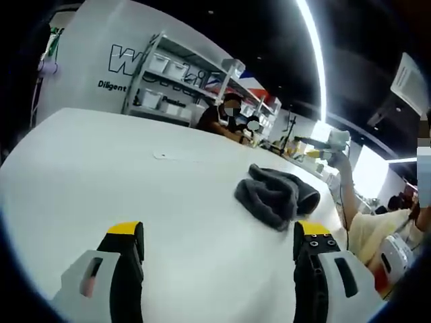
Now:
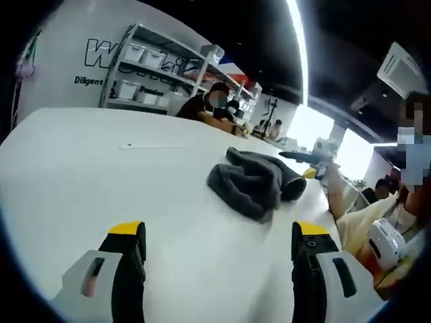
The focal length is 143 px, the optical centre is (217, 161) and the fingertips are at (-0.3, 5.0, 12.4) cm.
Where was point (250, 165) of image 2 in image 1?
[271, 181]
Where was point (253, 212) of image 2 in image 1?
[273, 222]
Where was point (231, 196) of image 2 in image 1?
[255, 208]
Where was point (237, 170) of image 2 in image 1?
[261, 185]
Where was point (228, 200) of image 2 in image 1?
[253, 211]
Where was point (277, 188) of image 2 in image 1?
[294, 202]
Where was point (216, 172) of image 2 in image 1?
[243, 186]
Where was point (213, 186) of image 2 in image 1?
[241, 198]
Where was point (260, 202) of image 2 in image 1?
[279, 213]
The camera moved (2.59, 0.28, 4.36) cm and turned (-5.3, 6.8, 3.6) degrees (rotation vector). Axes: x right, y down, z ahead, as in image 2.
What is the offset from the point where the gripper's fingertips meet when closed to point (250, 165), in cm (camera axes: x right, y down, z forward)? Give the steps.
Same point in image 1: (271, 181)
Lens distortion: small
Without the rotation = (271, 181) rotated by (5.3, -6.8, -3.6) degrees = (253, 164)
Disparity in x = 253 - 250 = 3 px, too small to triangulate
Depth by eye ≈ 34.5 cm
Right of the camera = (x - centre x) * depth / focal length = (250 - 217) * 34.5 / 143 = 8.0 cm
Down from the camera = (y - centre y) * depth / focal length = (165 - 161) * 34.5 / 143 = 1.0 cm
From the fingertips = (right, down, depth) - fingertips = (8.0, 1.0, 34.5) - (-0.3, 5.0, 12.4) = (8.3, -4.0, 22.1) cm
Between the fingers? no
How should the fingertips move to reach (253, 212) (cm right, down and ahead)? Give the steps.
Same point in image 1: (273, 222)
Lens distortion: too large to triangulate
Depth by eye ≈ 23.7 cm
Right of the camera ≈ 6.3 cm
Down from the camera ≈ 9.0 cm
From the fingertips = (right, down, depth) - fingertips = (6.3, 9.0, 23.7) - (-0.3, 5.0, 12.4) = (6.6, 4.0, 11.3) cm
Between the fingers? no
